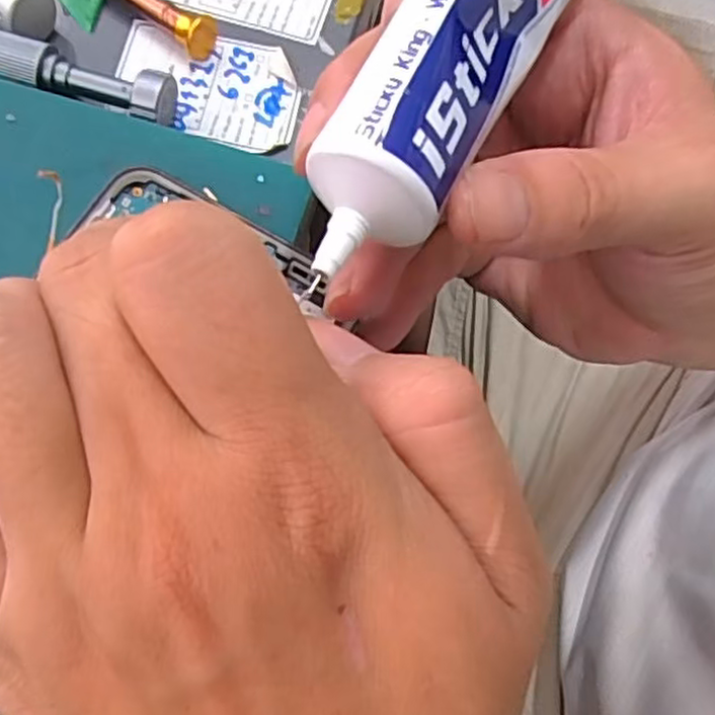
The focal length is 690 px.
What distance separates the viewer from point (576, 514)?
16.49 inches

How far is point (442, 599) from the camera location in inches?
4.21

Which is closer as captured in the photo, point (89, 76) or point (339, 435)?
point (339, 435)

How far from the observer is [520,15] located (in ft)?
0.519

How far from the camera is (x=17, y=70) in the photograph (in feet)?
0.671

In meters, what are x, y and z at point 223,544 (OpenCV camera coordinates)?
(-0.020, 0.028, 0.099)

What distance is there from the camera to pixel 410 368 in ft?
0.403

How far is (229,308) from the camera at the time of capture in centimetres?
10.2

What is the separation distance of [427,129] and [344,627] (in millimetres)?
93

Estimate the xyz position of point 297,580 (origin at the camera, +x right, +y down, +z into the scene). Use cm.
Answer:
(-0.9, 3.4, 10.1)

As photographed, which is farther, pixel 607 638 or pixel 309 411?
pixel 607 638

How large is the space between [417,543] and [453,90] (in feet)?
0.291

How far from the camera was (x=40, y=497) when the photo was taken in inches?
4.03

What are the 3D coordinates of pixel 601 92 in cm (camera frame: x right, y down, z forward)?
(6.3, -6.9, 19.2)

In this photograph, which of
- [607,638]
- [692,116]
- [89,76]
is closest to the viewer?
[692,116]

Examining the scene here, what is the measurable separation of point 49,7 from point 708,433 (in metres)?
0.349

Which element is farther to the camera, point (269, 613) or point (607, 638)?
point (607, 638)

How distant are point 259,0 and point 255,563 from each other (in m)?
0.204

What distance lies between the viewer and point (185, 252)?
0.102 metres

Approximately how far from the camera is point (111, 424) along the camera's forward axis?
0.348 feet

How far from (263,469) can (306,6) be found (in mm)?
192

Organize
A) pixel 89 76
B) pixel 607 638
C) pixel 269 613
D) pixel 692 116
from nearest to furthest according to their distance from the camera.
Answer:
1. pixel 269 613
2. pixel 692 116
3. pixel 89 76
4. pixel 607 638

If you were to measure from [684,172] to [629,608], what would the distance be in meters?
0.234
